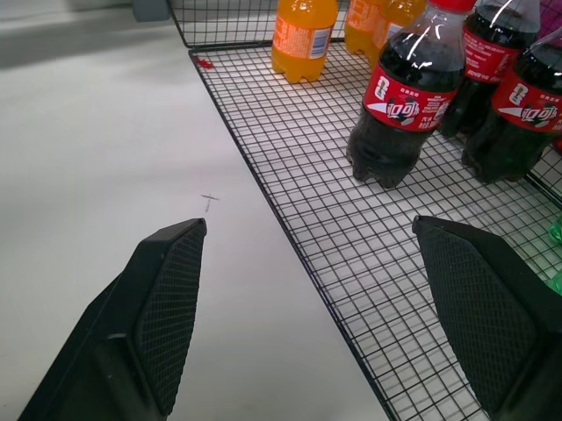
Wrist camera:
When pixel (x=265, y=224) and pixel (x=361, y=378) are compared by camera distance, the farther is pixel (x=265, y=224).
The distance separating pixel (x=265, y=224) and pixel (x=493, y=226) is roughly 19.6 cm.
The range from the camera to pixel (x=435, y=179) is 32.3 cm.
